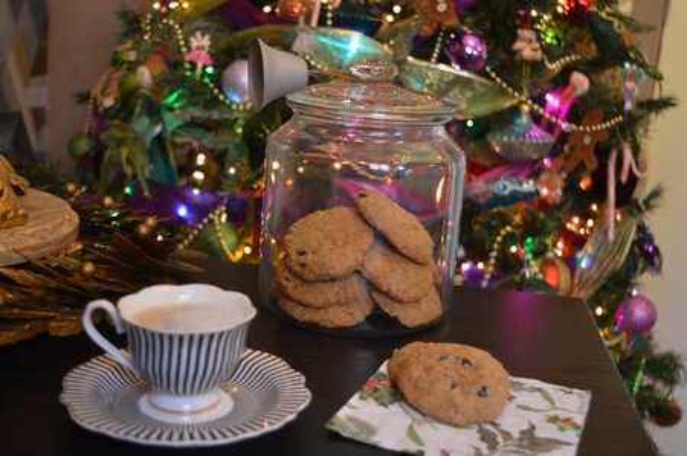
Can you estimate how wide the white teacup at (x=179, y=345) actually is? approximately 8.8 cm
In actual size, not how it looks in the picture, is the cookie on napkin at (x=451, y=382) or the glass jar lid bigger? the glass jar lid
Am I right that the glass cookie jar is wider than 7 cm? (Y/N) Y
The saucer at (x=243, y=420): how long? approximately 15.3 cm
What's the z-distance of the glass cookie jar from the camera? approximately 101.4 cm
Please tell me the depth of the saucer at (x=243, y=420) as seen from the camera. approximately 84.4 cm
